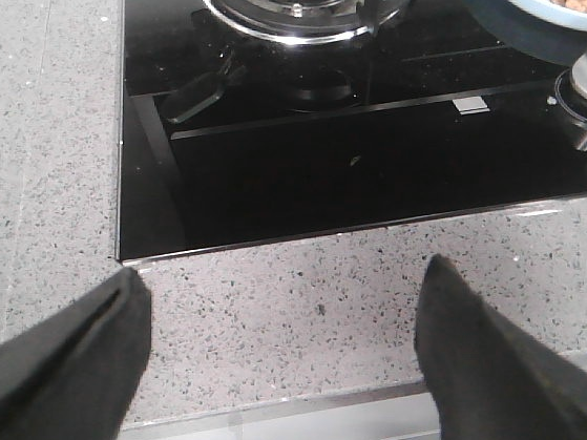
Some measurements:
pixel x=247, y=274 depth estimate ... 29 centimeters
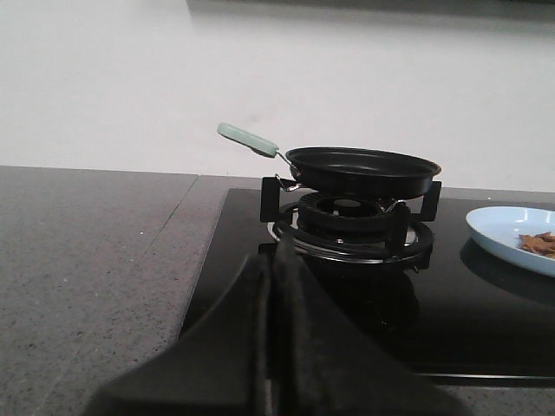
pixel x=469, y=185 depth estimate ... 77 centimeters
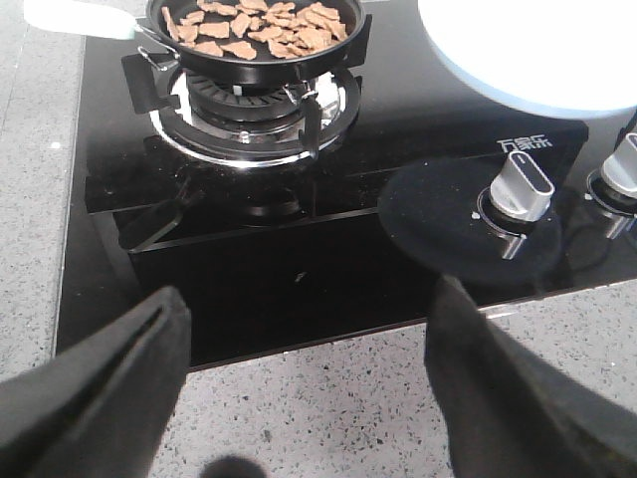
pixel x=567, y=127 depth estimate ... 43 centimeters
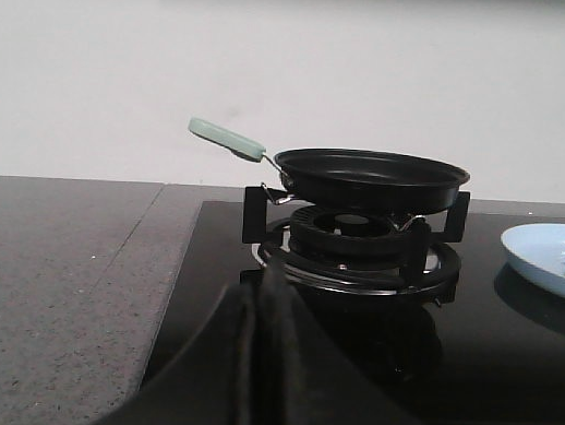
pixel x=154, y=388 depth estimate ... 7 centimeters
